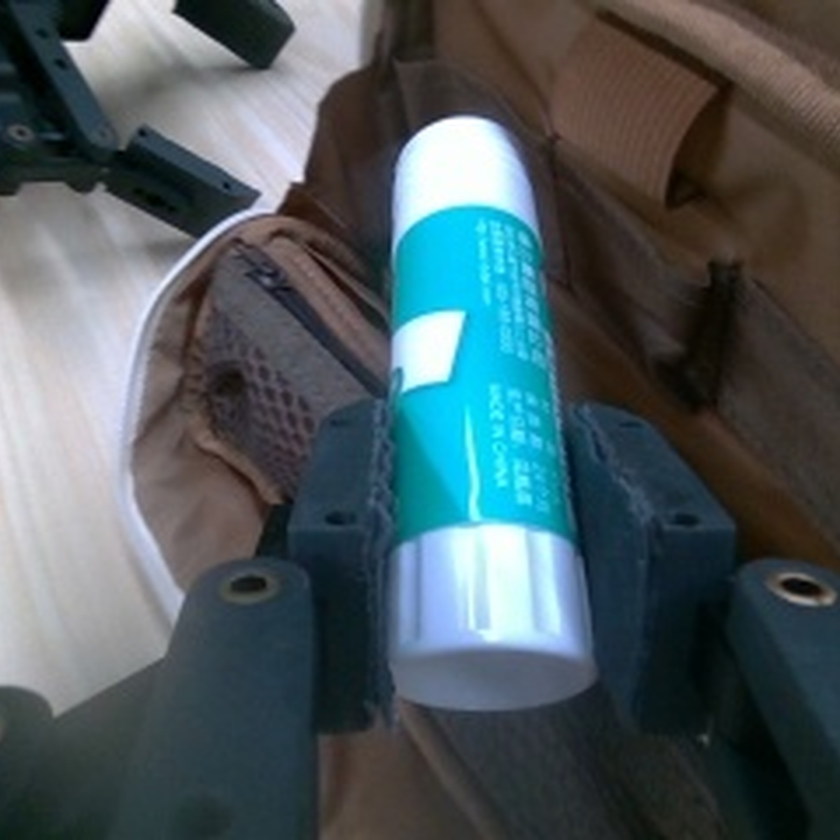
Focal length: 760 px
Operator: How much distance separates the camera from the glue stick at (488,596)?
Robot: 8.4 cm
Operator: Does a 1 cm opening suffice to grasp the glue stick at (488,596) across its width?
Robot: no
